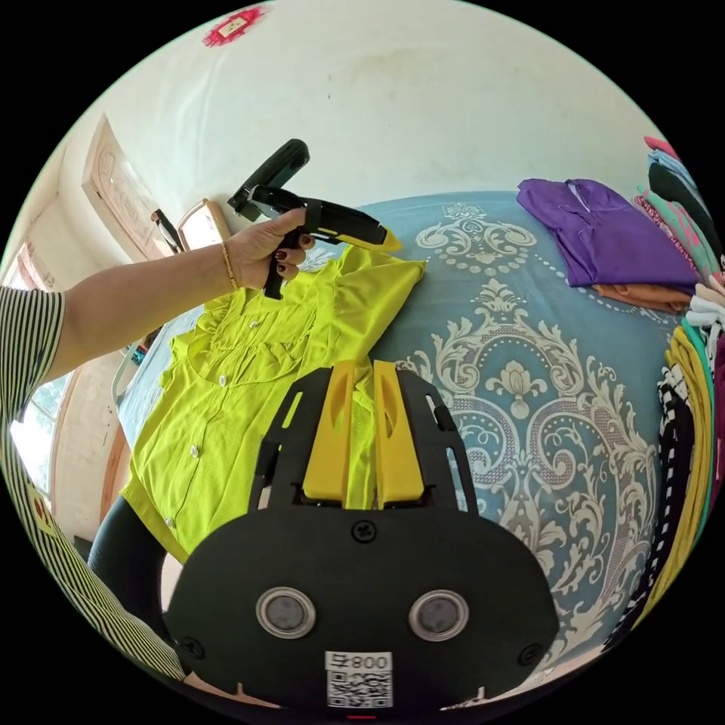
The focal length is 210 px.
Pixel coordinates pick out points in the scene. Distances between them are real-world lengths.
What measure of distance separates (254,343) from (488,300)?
50.3cm

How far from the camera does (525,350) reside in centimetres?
24.6

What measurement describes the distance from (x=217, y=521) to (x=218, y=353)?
439 millimetres

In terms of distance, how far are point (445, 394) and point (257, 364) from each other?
36.5 centimetres

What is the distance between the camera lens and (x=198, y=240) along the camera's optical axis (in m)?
1.021

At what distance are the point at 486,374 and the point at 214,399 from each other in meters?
0.544

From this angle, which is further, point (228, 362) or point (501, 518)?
point (228, 362)

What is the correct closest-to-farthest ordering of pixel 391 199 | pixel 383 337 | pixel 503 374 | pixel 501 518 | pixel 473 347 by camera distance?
pixel 501 518 < pixel 503 374 < pixel 473 347 < pixel 383 337 < pixel 391 199

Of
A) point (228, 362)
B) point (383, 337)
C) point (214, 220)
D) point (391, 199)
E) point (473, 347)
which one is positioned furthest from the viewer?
point (214, 220)

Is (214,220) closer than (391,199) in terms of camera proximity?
No

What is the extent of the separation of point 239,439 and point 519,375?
0.444 metres

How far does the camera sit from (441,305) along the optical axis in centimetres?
34.0

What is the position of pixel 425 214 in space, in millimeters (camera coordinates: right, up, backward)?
(202, 497, -568)

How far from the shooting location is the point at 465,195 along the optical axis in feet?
1.948

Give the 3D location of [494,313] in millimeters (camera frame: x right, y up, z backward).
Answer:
(210, 87, -296)

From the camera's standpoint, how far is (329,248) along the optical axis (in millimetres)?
637

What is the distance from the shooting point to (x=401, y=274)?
1.202 ft

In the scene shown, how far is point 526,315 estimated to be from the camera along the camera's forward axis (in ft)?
0.901

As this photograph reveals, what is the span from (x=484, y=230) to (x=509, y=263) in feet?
0.559

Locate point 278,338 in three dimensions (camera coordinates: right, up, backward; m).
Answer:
(-0.187, 0.064, -0.440)

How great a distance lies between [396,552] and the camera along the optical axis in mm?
40

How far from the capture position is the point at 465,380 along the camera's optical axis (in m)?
0.260

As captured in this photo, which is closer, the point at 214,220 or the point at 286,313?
the point at 286,313
